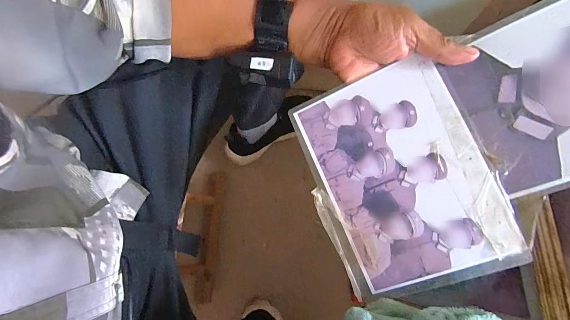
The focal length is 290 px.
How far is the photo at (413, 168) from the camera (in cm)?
29.8
